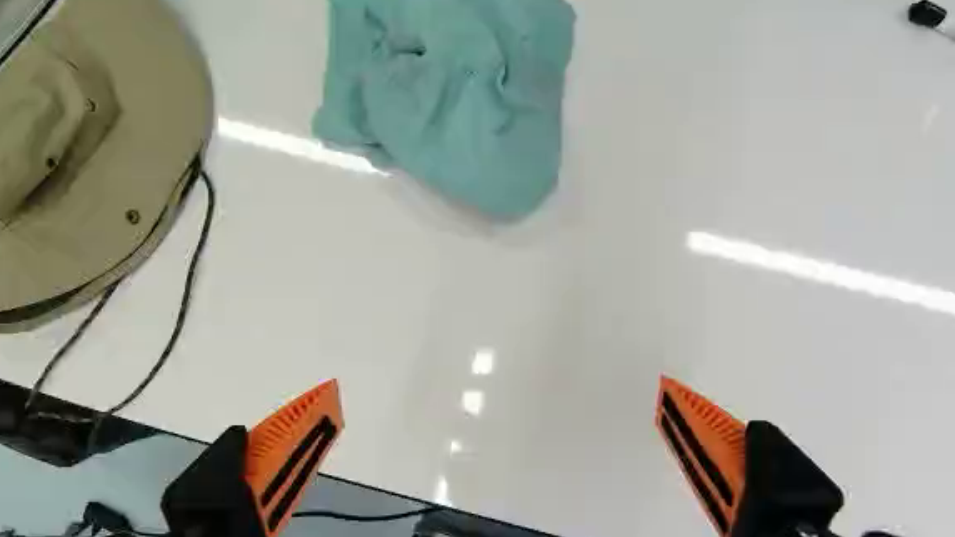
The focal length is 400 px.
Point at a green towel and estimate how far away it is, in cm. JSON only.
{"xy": [447, 60], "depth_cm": 31.0}
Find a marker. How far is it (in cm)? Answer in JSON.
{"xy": [924, 14], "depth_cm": 35.4}
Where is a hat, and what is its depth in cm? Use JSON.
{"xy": [90, 125], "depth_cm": 32.7}
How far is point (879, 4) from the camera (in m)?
0.37
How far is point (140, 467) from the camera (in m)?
1.06
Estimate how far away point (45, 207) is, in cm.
32.6
